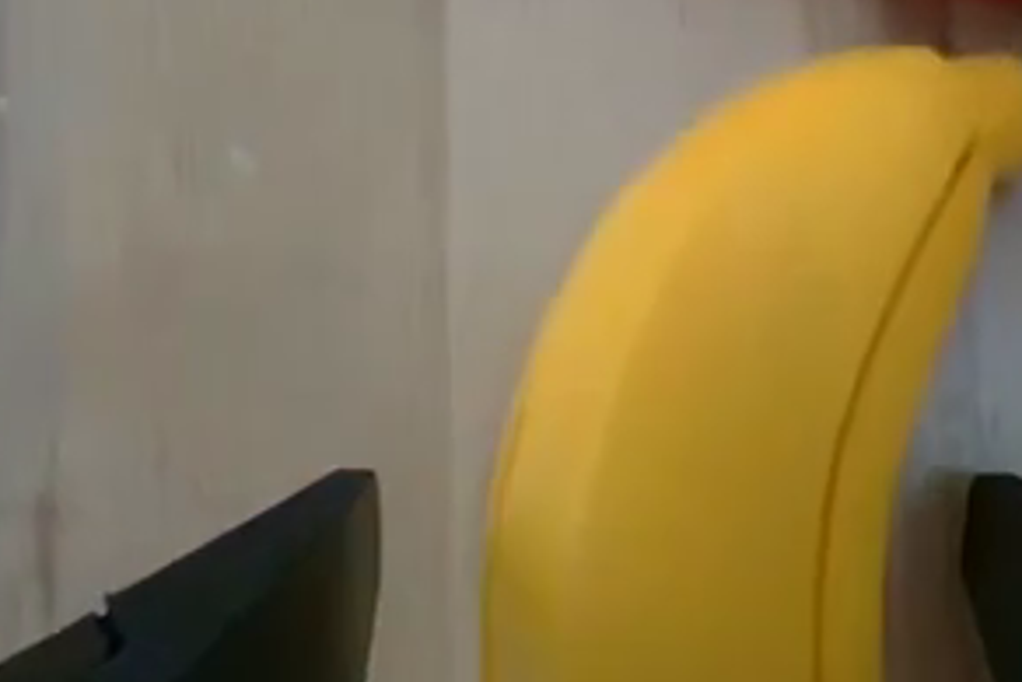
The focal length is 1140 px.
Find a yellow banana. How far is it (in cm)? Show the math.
Position in the image: (719, 487)
Opposite edges: (500, 444), (892, 520)
Apparent size = sqrt((892 - 500)^2 + (520 - 444)^2) = 399 px
Physical size ≈ 3.3 cm
Depth = focal length * physical size / apparent size = 1140 * 3.3 / 399 = 9.4 cm
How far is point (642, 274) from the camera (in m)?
0.094
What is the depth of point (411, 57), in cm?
12.3
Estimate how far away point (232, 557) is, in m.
0.083
